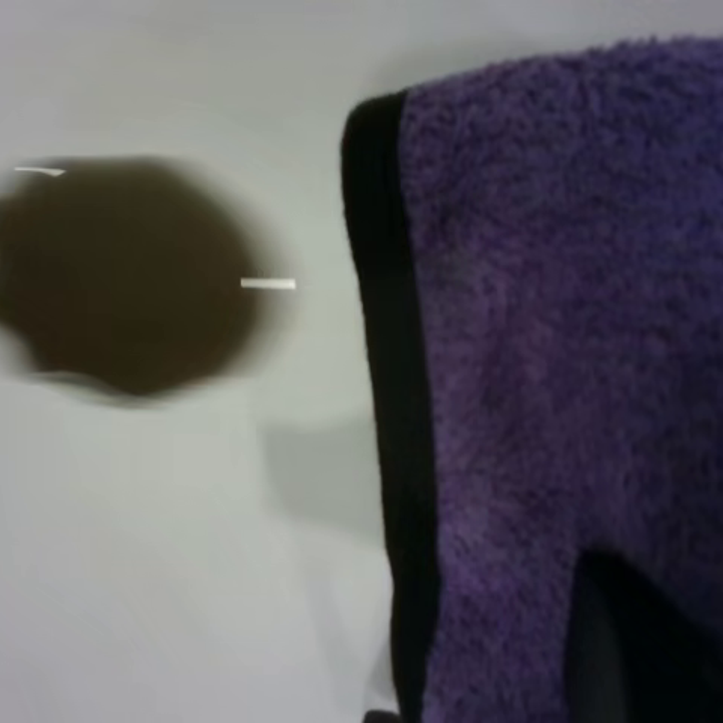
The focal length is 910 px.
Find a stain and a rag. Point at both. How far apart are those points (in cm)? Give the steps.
Stain: at (116, 279), depth ≈ 21.5 cm
Rag: at (576, 302), depth ≈ 10.9 cm
Gap across the image ≈ 7.6 cm
Depth gap = 21.5 - 10.9 = 10.6 cm
Total distance = √(gap across the image² + depth gap²) = √(7.6² + 10.6²) = 13.0 cm
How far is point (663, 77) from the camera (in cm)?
10.5
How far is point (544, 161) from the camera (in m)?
0.106
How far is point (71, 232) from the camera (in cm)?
21.4
